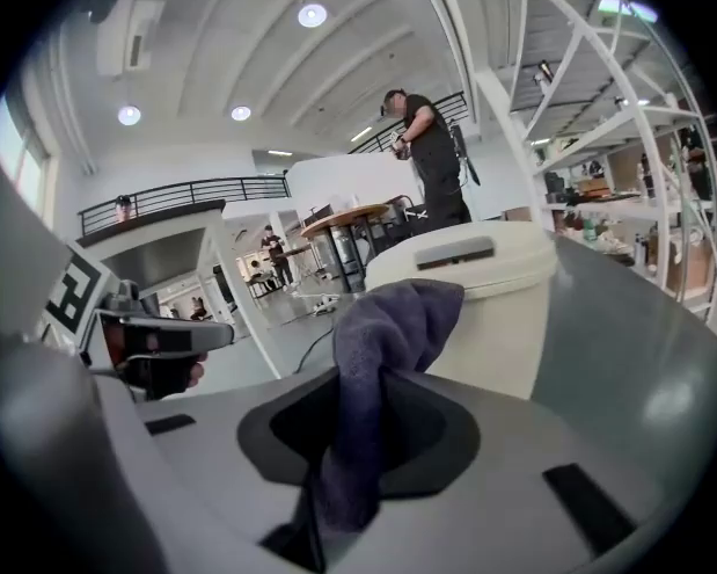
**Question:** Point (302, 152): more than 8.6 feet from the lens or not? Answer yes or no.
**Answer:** yes

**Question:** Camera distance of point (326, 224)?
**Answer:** 5.0 feet

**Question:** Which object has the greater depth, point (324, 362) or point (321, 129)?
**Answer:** point (321, 129)

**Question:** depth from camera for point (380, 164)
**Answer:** 11.1 feet

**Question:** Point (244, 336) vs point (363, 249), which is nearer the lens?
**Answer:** point (244, 336)

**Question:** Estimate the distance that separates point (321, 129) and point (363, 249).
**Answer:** 22.9 feet

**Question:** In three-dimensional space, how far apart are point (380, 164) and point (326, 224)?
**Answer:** 9.7 feet

